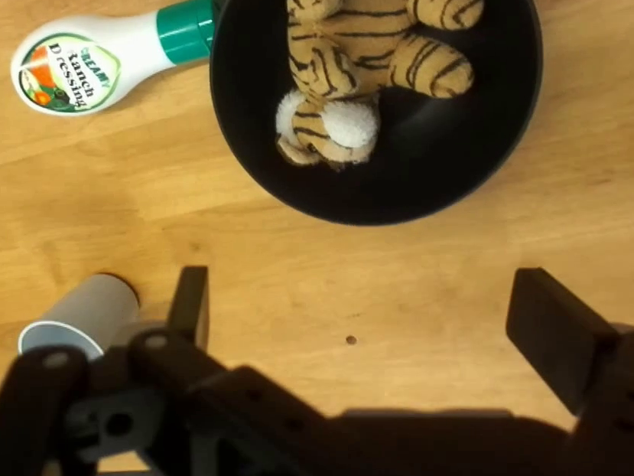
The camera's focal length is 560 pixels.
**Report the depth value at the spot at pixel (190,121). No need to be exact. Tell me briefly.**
Maybe 39 centimeters.

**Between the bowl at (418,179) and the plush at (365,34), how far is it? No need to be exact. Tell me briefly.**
Approximately 10 centimeters.

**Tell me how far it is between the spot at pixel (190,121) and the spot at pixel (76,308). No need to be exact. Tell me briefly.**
I'd say 17 centimeters.

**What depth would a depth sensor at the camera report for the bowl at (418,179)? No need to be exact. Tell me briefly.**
Approximately 35 centimeters.

